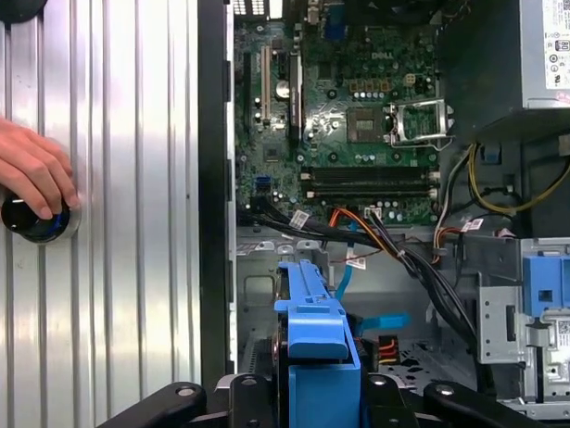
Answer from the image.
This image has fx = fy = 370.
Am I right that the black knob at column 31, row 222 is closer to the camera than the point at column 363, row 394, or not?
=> No.
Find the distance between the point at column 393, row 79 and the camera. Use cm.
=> 43.8cm.
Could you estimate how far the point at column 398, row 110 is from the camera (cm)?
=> 43.3cm.
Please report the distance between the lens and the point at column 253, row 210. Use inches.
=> 16.1in.
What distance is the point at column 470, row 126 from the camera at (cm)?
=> 37.9cm.
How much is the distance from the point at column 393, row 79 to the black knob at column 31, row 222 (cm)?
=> 44.1cm.
